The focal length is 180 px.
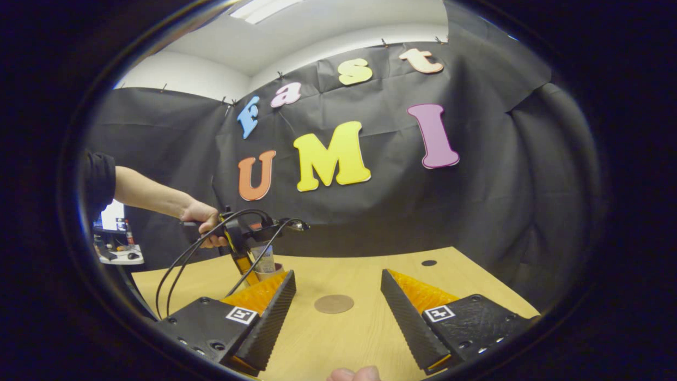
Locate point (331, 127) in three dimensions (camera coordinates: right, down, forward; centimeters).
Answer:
(-3.1, -34.1, 78.7)

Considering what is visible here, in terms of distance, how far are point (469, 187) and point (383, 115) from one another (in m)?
0.490

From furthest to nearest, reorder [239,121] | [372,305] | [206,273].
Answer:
1. [239,121]
2. [206,273]
3. [372,305]

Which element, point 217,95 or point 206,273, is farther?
point 217,95

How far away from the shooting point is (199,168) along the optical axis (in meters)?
1.034

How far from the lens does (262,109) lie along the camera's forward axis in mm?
1039

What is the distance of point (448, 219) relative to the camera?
541 millimetres

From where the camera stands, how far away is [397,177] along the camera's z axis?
61.6cm

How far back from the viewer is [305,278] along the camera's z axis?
48.8 cm

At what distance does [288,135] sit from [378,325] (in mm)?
987

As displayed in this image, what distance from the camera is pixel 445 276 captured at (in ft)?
1.115

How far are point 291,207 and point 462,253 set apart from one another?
785mm

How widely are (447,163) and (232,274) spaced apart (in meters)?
0.921

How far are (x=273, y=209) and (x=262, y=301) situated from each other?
823 mm

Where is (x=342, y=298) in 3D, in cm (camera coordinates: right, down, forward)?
(1.0, 29.0, 33.8)

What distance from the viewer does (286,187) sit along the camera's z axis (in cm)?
84.3

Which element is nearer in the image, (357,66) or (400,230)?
(400,230)

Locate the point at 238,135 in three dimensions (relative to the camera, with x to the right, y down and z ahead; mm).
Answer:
(-759, -478, 1114)

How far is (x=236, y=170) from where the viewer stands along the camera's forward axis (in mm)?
1062

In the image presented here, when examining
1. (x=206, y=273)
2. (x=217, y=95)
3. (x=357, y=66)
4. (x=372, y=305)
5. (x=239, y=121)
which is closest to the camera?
(x=372, y=305)

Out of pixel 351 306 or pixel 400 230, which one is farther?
pixel 400 230

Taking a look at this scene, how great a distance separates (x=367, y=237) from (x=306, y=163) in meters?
0.473

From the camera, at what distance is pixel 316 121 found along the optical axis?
0.831m
